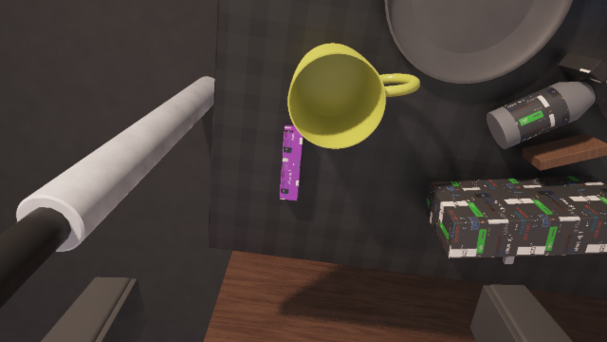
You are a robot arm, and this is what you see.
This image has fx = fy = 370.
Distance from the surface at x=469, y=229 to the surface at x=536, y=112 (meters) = 0.144
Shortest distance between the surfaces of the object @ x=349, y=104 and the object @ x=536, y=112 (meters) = 0.105
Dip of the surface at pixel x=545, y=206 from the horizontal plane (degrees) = 90
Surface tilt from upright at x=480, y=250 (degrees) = 90
